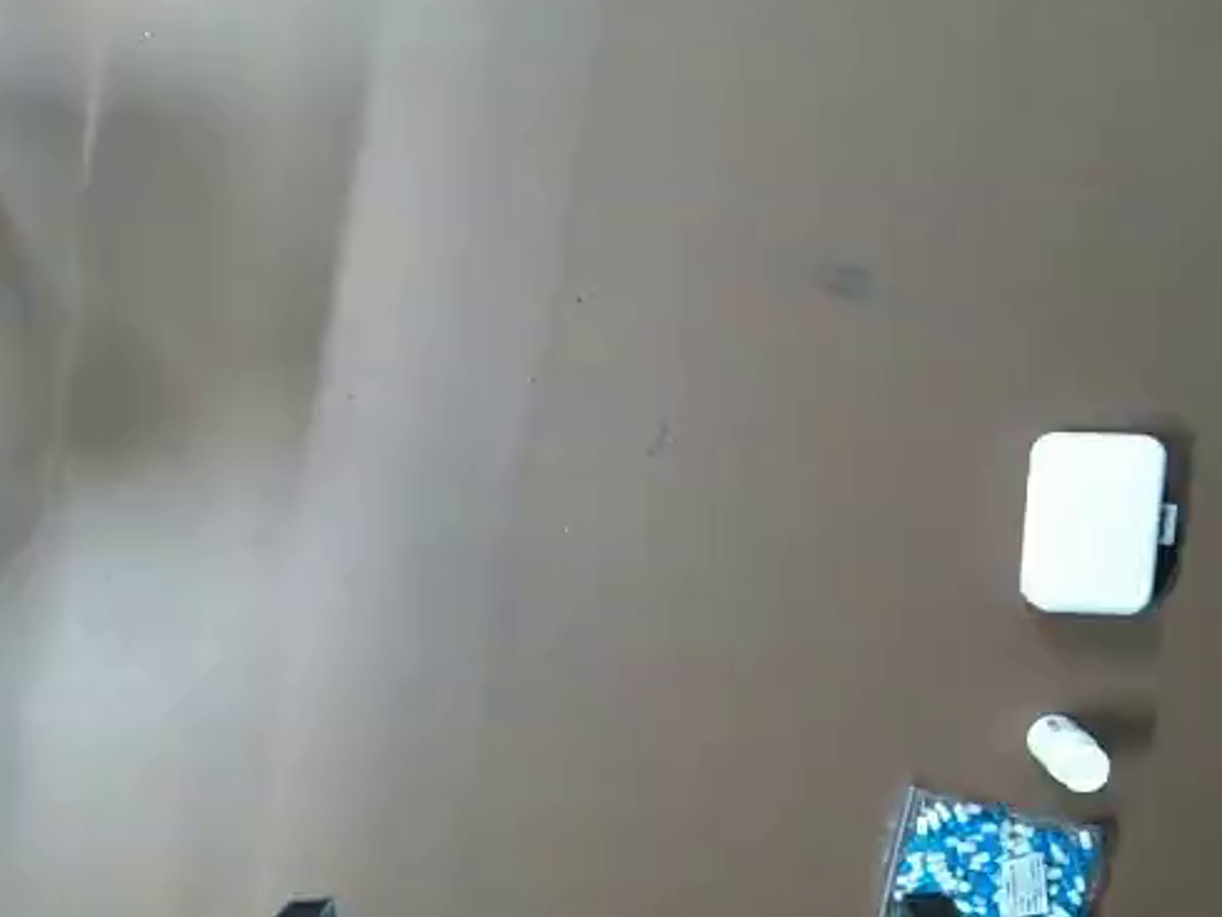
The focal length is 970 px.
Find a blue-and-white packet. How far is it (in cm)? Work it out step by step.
Location: (1015, 870)
Edge pixels: (888, 851), (1104, 880)
Size in pixels = √((1104 − 888)² + (880 − 851)²) = 218 px
Real size ≈ 14.5 cm
Depth = focal length × real size ÷ size in pixels = 970 × 14.5 ÷ 218 = 64.5 cm
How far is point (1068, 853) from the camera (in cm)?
63.4
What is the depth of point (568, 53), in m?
0.568
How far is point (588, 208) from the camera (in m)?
0.581
